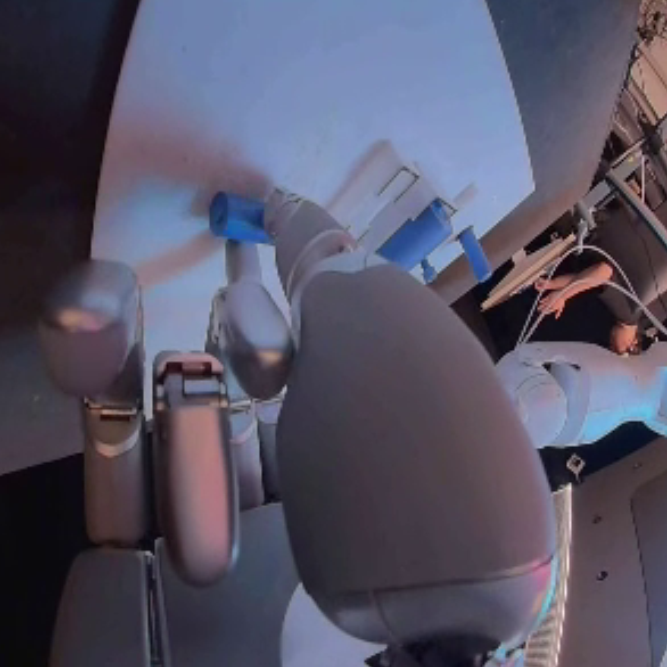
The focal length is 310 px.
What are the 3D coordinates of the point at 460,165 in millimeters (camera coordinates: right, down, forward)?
(85, -88, 182)

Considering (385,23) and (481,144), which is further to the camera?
(481,144)

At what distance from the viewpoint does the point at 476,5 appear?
8.7 centimetres

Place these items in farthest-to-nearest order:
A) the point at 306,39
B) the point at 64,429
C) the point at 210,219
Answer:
the point at 64,429 → the point at 210,219 → the point at 306,39

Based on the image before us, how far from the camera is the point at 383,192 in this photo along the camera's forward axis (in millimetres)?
142

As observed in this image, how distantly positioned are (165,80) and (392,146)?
10.5cm

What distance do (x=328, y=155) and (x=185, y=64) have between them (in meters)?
0.070

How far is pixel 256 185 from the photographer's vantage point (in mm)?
116

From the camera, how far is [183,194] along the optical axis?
0.323 feet

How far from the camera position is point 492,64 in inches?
4.64

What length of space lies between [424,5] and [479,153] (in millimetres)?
121

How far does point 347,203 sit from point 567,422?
0.371 meters

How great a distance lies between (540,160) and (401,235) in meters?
0.204

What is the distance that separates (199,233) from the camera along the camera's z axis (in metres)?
0.119

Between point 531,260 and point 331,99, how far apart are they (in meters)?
1.652

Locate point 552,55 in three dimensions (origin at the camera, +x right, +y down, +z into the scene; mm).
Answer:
(133, -129, 127)

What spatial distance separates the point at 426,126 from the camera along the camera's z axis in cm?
13.6

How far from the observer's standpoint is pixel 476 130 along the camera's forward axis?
0.521ft

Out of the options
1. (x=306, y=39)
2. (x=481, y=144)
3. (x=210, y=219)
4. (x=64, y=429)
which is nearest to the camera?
(x=306, y=39)

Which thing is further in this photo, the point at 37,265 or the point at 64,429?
the point at 64,429

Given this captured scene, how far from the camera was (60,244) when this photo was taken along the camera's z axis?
0.275ft

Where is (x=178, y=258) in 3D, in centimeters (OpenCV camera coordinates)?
(-6.9, -2.7, 12.4)

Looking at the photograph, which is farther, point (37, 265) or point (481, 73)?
point (481, 73)
